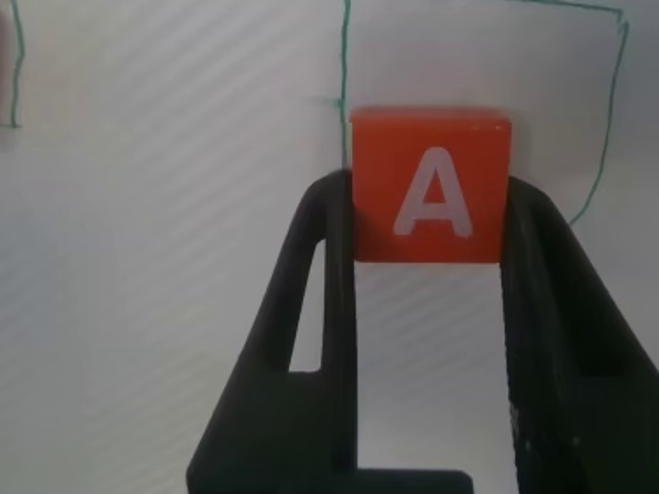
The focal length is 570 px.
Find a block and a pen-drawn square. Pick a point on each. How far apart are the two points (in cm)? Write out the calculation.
Block: pixel (430, 184), depth: about 11.1 cm
Pen-drawn square: pixel (593, 28), depth: about 11.4 cm
Gap across the image: about 4.6 cm
Depth gap = 11.4 - 11.1 = 0.3 cm
Total distance = sqrt(gap across the image^2 + depth gap^2) = sqrt(4.6^2 + 0.3^2) = 4.6 cm
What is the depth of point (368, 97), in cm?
12.1
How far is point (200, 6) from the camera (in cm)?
11.4
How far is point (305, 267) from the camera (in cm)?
10.3
